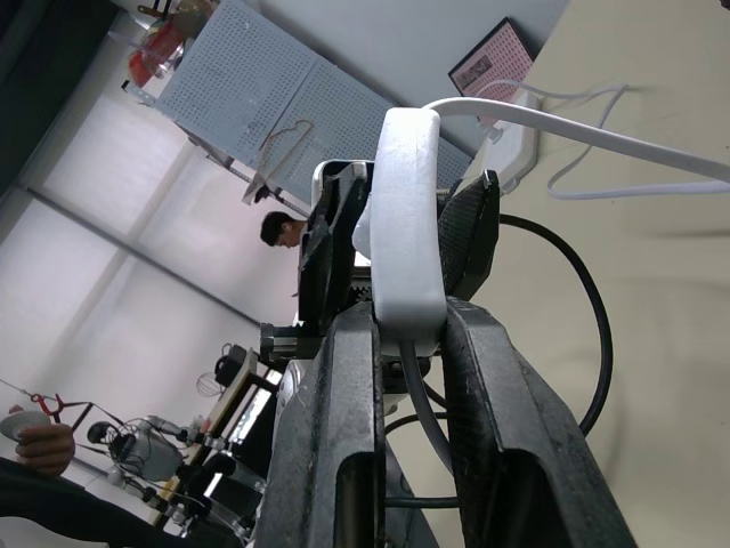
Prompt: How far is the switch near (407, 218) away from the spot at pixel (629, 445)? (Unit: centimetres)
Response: 21.6 cm

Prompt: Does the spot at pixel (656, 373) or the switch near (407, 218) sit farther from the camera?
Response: the spot at pixel (656, 373)

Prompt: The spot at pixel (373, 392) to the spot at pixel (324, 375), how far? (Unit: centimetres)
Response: 0.9 cm

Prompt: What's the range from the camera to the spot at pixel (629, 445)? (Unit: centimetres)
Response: 23.3 cm

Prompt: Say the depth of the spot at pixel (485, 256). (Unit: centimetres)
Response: 13.6 cm

